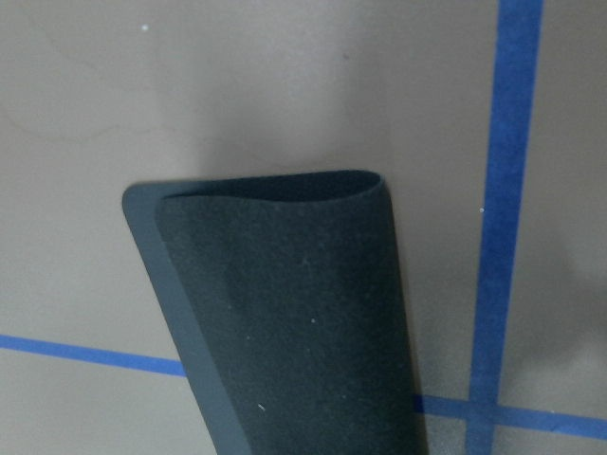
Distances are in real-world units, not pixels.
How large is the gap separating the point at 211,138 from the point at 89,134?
5.0 centimetres

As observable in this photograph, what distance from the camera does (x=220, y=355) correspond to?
0.19 meters

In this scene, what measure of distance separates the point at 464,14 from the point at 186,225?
0.11m

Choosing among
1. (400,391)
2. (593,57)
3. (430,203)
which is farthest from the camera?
(400,391)

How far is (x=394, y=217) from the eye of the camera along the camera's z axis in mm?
140

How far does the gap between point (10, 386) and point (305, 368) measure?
0.21 m

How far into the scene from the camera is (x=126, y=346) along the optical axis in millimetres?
211

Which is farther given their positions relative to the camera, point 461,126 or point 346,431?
point 346,431

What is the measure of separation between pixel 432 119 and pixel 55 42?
127mm

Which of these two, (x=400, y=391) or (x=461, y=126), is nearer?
(x=461, y=126)

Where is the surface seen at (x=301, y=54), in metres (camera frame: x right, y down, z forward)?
(-0.001, -0.049, 0.126)

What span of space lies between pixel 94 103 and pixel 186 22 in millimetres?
48

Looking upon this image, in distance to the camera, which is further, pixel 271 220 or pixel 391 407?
pixel 391 407

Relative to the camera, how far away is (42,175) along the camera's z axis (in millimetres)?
176

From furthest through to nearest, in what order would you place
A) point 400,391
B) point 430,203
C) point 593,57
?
1. point 400,391
2. point 430,203
3. point 593,57

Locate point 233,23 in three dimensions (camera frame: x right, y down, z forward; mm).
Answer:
(-20, -59, 127)

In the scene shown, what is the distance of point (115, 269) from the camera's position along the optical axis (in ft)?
0.62

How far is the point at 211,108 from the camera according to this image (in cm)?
14.1

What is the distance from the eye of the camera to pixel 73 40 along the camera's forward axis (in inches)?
5.69

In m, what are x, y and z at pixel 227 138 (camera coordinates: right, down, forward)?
(-0.025, -0.029, 0.145)

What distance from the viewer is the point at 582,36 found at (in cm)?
10.5

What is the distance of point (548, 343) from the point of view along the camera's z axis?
145 millimetres

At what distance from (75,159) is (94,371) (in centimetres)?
11.8
